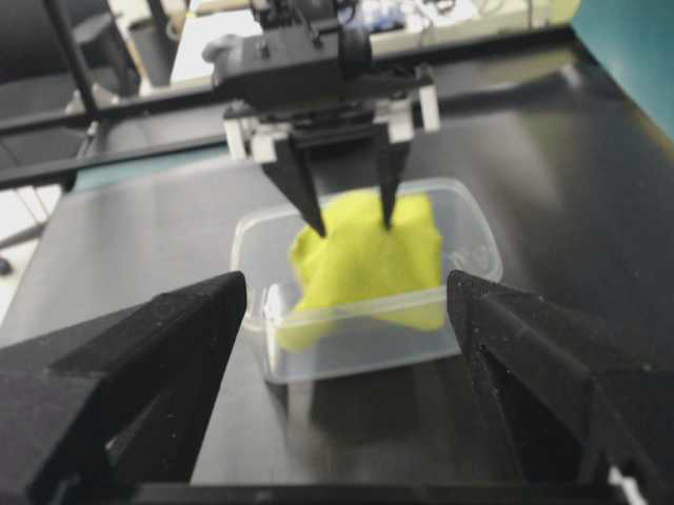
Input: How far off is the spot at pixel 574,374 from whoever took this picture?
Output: Approximately 8.7 cm.
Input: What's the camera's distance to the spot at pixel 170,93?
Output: Approximately 93.5 cm.
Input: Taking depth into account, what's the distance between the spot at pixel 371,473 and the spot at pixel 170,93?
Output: Approximately 64.2 cm.
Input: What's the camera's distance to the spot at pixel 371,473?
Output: Approximately 48.1 cm.
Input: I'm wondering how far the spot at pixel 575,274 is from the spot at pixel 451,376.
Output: Approximately 16.0 cm.
